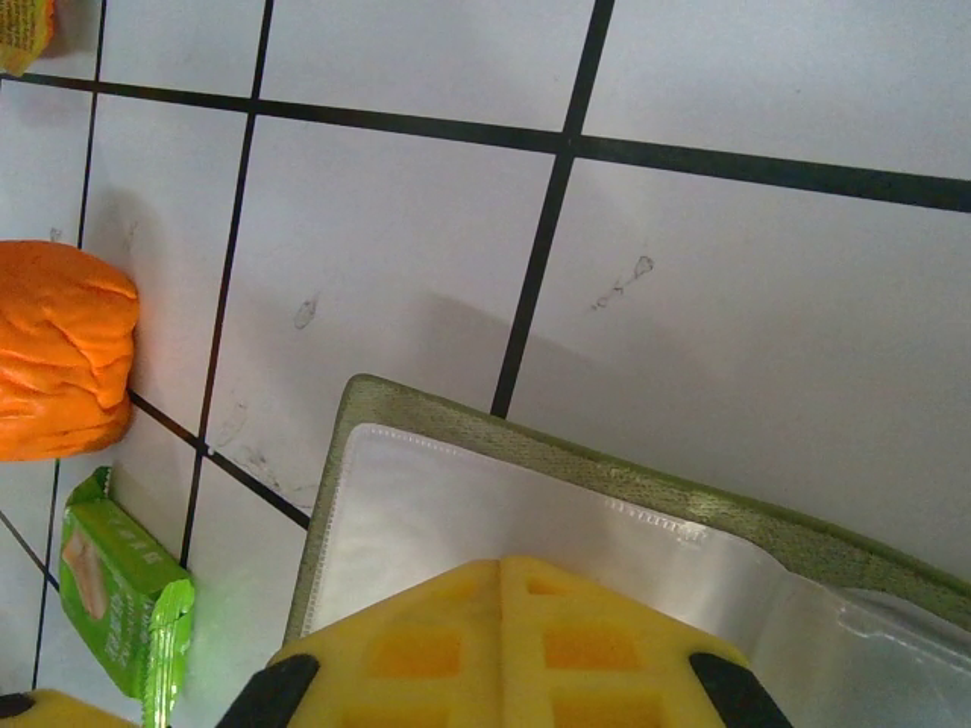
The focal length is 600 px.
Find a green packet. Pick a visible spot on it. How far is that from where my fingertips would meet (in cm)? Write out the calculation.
Where the fingertips would meet: pixel (498, 591), depth ≈ 9.3 cm
Green packet: pixel (125, 595), depth ≈ 18.0 cm
Forward = object depth - fingertip depth = 18.0 - 9.3 = 8.7 cm
Right of the fingertips ≈ -11.1 cm
Down from the fingertips ≈ 3.4 cm
Total distance = sqrt(forward^2 + right^2 + down^2) = sqrt(8.7^2 + (-11.1)^2 + 3.4^2) = 14.5 cm
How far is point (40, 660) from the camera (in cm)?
26.4
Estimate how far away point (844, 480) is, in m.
0.09
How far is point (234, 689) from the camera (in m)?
0.18
